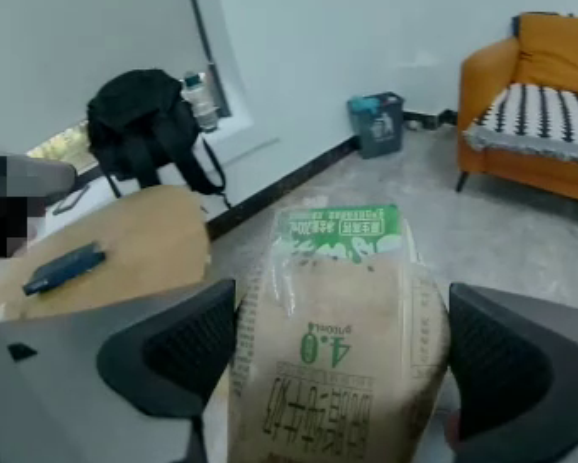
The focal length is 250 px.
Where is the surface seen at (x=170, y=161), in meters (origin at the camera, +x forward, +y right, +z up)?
(0.826, -0.404, 0.215)

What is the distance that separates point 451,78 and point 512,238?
93.6cm

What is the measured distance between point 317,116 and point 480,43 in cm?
89.2

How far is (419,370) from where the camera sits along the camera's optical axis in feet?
0.228

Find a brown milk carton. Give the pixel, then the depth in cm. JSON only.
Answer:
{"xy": [336, 373], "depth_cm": 7.4}

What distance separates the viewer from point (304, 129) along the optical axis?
42.12 inches

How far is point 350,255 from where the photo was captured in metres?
0.082

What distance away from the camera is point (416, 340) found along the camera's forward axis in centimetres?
7.3

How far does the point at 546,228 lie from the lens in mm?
597

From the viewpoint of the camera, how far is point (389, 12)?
3.156 feet

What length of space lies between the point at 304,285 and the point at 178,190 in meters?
0.496

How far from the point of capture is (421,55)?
106.3 cm

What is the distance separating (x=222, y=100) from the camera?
3.452 feet

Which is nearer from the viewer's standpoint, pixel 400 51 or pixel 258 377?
pixel 258 377

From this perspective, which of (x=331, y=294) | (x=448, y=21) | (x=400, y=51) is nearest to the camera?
(x=331, y=294)

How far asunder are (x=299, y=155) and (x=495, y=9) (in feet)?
3.791

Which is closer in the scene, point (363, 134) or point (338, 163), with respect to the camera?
point (363, 134)

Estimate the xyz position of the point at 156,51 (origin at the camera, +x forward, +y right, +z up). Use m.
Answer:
(0.810, -0.550, 0.653)
